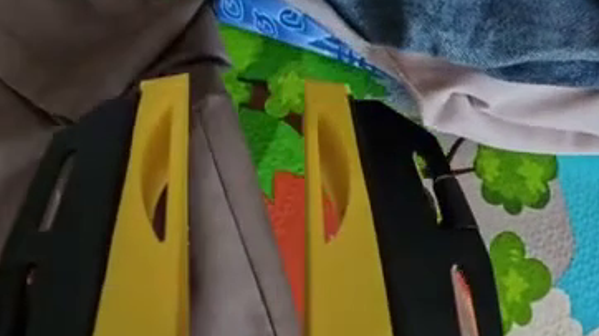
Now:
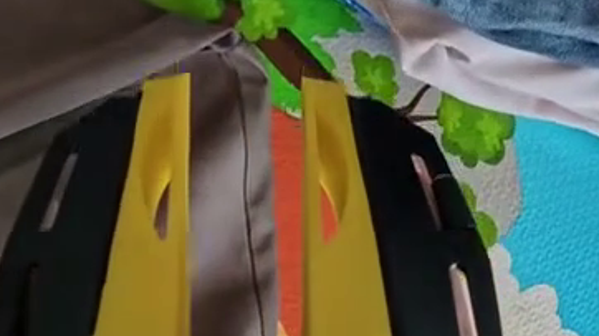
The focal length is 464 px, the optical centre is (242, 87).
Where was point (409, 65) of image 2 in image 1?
[433, 119]
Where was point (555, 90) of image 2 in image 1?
[588, 120]
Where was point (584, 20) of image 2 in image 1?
[592, 41]
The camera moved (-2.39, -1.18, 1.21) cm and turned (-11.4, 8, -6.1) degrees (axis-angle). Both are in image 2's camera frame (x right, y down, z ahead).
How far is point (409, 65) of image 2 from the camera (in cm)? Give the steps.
Same point in image 1: (433, 119)
Lens distortion: too large to triangulate
Estimated depth ≈ 26.3 cm
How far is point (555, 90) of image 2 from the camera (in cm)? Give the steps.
Same point in image 1: (588, 120)
Lens distortion: too large to triangulate
Estimated depth ≈ 25.9 cm
